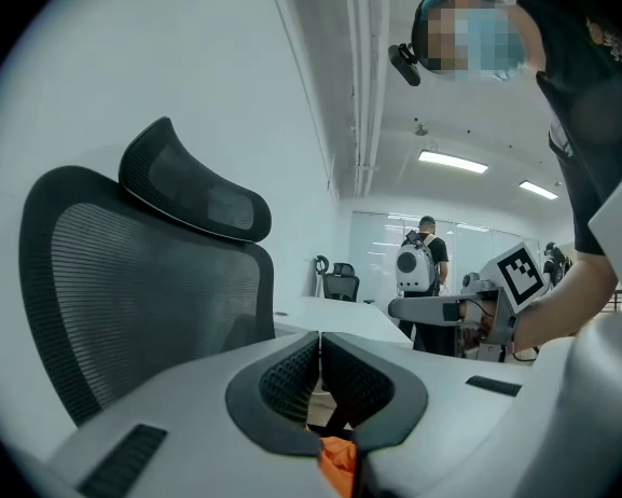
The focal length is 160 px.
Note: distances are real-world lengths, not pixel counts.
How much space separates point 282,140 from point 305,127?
0.43 metres

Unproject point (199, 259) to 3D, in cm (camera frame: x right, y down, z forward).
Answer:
(-21.3, 1.8, 28.1)

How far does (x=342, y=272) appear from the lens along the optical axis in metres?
2.09

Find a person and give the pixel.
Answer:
(440, 248)

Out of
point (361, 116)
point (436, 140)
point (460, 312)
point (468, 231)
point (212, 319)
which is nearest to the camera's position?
point (460, 312)

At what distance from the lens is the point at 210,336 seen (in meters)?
0.26

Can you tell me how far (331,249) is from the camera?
8.817 ft

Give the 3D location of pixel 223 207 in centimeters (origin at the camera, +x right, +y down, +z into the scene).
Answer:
(-20.4, -9.7, 35.3)

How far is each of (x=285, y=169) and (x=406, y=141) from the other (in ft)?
9.95

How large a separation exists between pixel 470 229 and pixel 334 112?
3.61 meters

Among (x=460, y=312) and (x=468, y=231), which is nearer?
(x=460, y=312)

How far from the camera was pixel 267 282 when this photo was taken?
0.50 m

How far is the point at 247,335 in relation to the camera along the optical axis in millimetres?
353

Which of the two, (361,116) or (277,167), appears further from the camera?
(361,116)

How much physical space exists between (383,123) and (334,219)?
6.750ft

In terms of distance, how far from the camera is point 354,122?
2.40 metres

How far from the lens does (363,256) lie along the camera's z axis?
315.8 centimetres

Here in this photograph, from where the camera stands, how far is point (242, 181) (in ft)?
1.75

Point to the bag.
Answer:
(339,467)
